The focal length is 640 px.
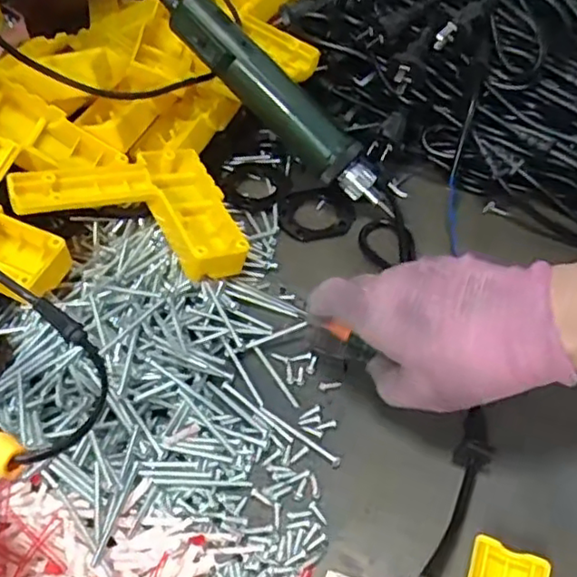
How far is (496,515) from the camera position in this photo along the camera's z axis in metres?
0.35

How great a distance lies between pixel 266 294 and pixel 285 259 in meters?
0.04

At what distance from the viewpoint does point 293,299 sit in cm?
45.5

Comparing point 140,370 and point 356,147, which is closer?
point 140,370

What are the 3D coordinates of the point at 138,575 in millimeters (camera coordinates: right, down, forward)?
(-74, 140, 313)

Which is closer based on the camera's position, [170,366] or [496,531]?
[496,531]

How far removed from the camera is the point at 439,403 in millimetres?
352

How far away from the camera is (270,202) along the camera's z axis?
0.52m

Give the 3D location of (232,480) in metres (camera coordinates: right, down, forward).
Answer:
(-0.031, 0.107, 0.358)

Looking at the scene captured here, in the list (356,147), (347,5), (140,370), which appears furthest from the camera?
(347,5)

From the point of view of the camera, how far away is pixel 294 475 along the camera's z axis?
1.189ft

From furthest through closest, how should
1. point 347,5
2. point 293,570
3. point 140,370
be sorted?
1. point 347,5
2. point 140,370
3. point 293,570

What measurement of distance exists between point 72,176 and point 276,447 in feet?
0.78

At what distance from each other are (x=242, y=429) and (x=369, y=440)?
7.5cm

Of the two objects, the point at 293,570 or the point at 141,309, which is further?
the point at 141,309

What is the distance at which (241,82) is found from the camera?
49.4 centimetres

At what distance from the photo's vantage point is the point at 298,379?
40.6 centimetres

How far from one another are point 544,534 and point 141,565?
0.687 ft

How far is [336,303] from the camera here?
14.57 inches

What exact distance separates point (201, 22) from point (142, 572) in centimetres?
38.8

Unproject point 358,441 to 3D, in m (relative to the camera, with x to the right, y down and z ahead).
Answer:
(0.041, 0.090, 0.382)

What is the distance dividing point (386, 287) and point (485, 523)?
13.7 centimetres

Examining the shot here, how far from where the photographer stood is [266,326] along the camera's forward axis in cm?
43.6
